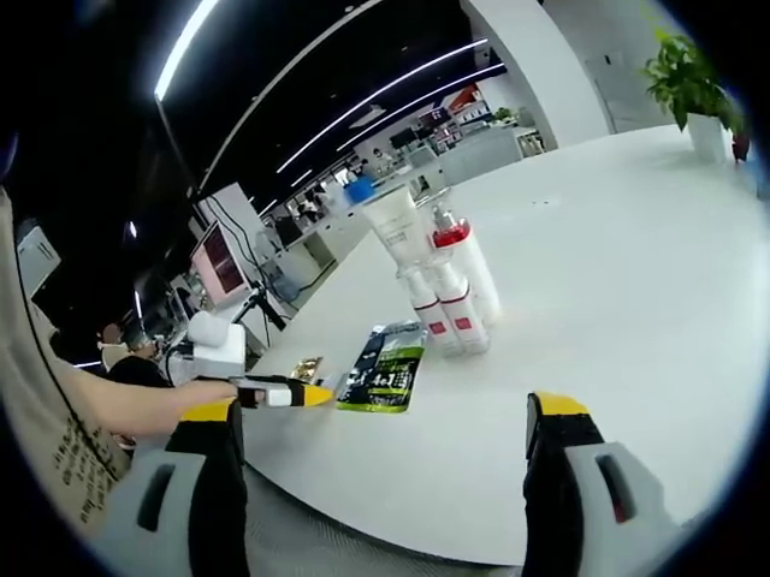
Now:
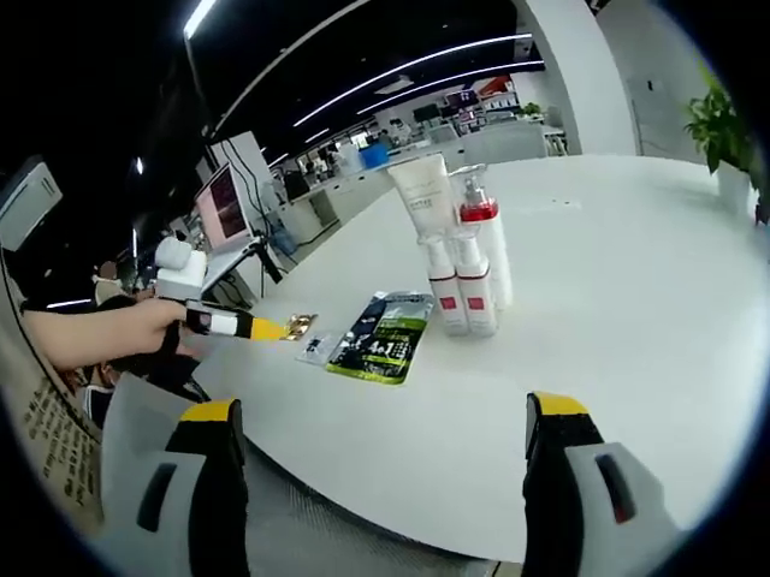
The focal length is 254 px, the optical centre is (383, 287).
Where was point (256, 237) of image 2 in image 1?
[254, 289]
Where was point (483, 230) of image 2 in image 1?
[457, 252]
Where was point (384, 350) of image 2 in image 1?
[386, 381]
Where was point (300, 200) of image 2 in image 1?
[294, 245]
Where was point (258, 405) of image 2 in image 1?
[279, 451]
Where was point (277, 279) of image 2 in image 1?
[281, 327]
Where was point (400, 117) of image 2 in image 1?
[378, 146]
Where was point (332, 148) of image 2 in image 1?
[318, 189]
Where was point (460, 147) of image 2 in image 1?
[439, 167]
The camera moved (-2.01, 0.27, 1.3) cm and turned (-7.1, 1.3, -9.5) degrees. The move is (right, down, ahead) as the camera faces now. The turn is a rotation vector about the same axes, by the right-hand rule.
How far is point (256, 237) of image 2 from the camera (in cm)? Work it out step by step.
In image 1: (254, 289)
Lens distortion: too large to triangulate
Depth: about 62.0 cm
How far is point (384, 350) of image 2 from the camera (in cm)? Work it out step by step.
In image 1: (386, 381)
Lens distortion: small
With the camera's turn undone = (386, 381) rotated by (7.1, -1.3, 9.5) degrees = (368, 346)
Shift in x = 368 - 384 = -16 px
Pixels from centre = 368 - 383 = -15 px
Depth = (focal length * move right - pixels from centre * move ahead) / shift = (254 * (-2.01) - (-15) * 1.3) / (-16) = (-510.54 - (-19.5)) / (-16) = -491.04 / (-16) = 30.7 cm
